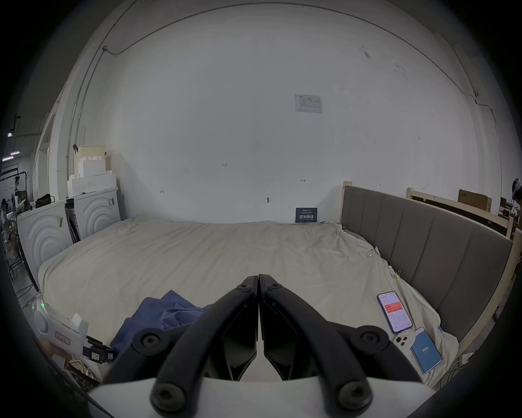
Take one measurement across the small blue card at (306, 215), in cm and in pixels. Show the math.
Actual span ≈ 18.0 cm
Endpoints: (295, 215), (317, 215)
Span in pixels = 317 − 295 = 22 px
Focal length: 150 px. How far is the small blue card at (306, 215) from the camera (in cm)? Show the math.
Distance from the camera = focal length × actual span ÷ span in pixels = 150 × 18.0 ÷ 22 = 122.7 cm
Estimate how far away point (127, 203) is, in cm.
130.7
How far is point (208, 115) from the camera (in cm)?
107.5
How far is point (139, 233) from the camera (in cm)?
87.3
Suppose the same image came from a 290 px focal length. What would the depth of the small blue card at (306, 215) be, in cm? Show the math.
Distance from the camera = focal length × actual span ÷ span in pixels = 290 × 18.0 ÷ 22 = 237.3 cm
